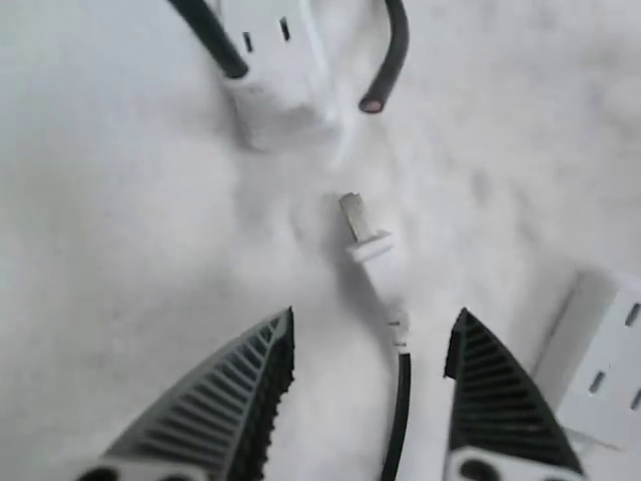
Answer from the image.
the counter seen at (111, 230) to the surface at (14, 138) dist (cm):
5.4
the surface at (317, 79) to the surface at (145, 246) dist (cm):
8.9
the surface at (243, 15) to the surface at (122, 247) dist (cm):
9.4
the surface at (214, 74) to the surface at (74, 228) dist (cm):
8.0
